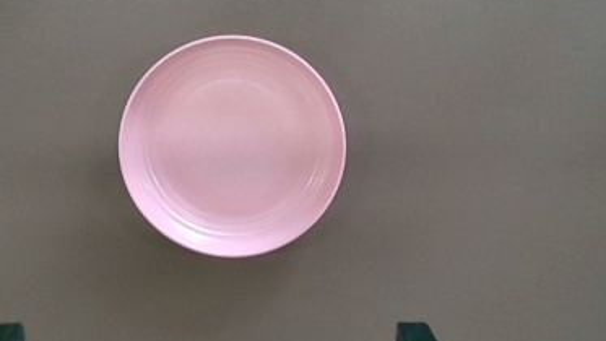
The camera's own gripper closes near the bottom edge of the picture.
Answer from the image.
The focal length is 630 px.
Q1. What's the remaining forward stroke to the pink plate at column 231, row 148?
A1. 0.406 metres.

